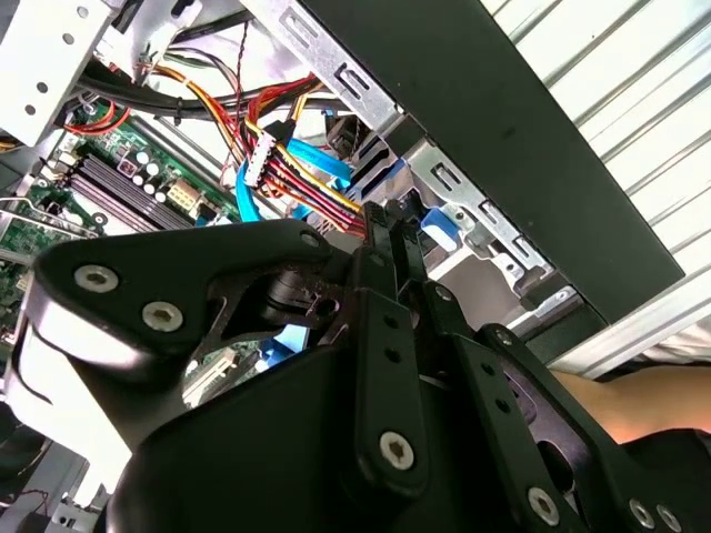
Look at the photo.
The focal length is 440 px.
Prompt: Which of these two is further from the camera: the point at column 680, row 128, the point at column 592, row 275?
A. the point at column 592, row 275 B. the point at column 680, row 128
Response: B

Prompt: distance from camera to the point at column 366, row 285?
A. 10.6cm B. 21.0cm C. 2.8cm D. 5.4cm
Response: A

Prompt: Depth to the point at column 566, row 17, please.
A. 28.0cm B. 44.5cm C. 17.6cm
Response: A

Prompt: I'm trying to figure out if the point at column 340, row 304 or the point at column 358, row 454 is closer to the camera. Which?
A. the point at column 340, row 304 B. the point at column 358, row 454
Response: B

